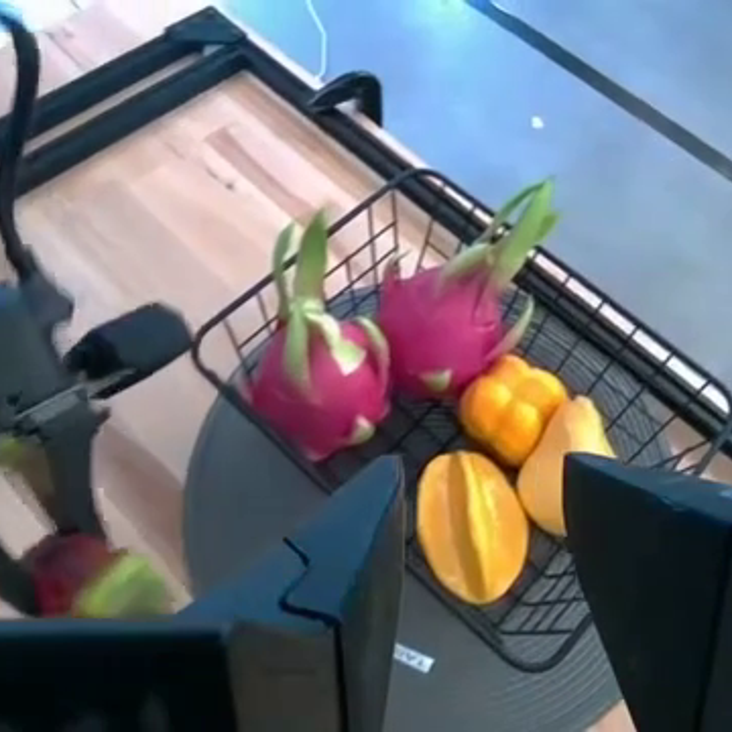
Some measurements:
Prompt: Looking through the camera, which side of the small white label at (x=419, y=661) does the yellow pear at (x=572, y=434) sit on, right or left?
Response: right

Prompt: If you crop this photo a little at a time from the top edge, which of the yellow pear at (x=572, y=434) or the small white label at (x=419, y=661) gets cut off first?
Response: the yellow pear

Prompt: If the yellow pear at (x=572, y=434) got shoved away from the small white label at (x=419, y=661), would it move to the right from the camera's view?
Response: yes

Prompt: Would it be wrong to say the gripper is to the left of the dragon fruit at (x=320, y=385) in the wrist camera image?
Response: yes

